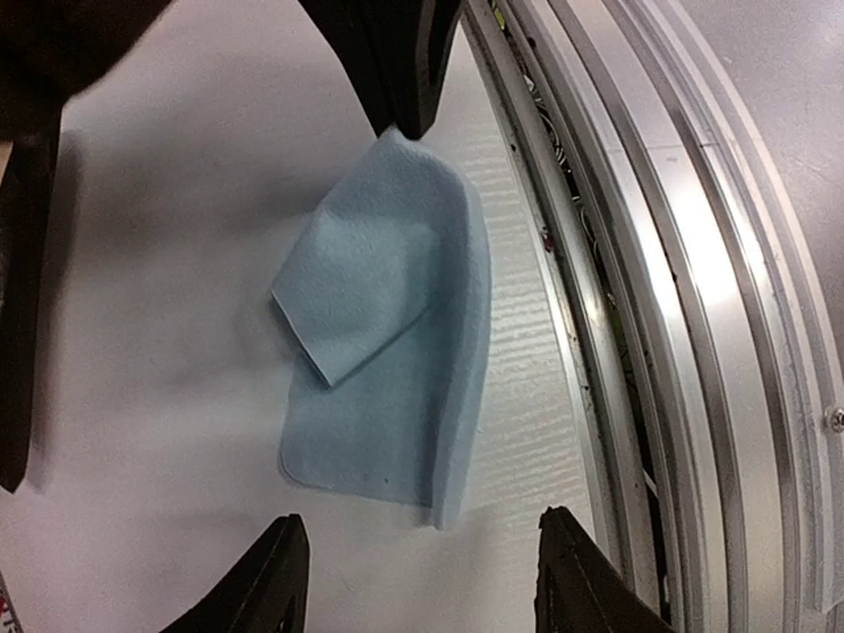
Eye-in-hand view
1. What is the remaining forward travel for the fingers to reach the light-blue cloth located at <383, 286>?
The light-blue cloth located at <383, 286> is 0.067m ahead.
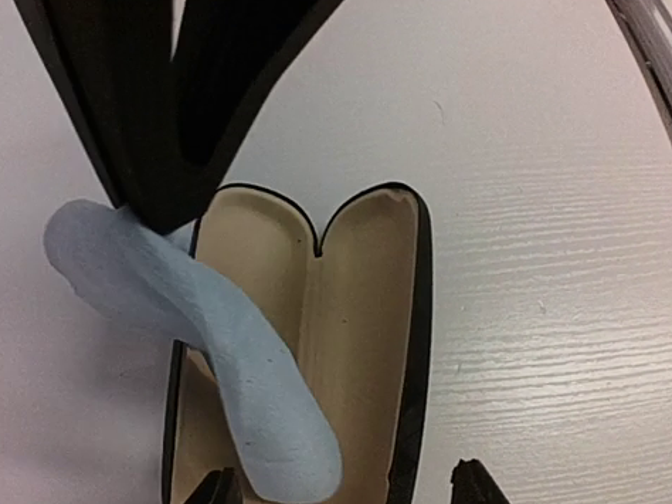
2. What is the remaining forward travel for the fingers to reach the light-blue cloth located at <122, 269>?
The light-blue cloth located at <122, 269> is 0.027m ahead.
